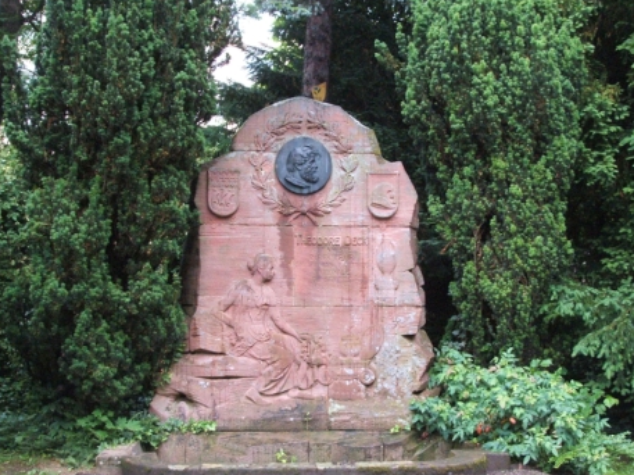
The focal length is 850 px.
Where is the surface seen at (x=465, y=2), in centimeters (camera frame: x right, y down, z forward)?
(159, -253, 905)

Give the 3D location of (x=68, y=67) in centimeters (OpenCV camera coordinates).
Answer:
(-227, -156, 787)

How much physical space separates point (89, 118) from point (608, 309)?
18.1ft

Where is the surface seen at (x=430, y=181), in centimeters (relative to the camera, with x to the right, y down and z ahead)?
(133, -66, 986)

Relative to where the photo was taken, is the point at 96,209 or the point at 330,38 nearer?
the point at 96,209

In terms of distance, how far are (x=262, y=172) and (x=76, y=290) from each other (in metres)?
2.26

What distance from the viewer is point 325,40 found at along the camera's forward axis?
38.6 feet

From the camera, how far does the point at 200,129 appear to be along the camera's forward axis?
853cm

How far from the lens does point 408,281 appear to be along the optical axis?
28.8 feet

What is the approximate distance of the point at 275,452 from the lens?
799cm

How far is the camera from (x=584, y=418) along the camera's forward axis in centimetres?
803

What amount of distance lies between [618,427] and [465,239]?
2.83 metres

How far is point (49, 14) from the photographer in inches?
318

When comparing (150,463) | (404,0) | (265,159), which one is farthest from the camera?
(404,0)

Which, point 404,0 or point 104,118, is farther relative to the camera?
point 404,0

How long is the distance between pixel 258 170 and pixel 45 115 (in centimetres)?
213

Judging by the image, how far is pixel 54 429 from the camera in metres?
8.18

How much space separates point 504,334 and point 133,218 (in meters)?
4.01

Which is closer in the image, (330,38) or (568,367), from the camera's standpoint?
(568,367)

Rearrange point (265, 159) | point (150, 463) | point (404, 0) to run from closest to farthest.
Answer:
point (150, 463) → point (265, 159) → point (404, 0)

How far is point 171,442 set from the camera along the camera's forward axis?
800 centimetres

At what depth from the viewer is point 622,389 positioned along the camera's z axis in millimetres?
8628

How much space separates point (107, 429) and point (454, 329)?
397 centimetres
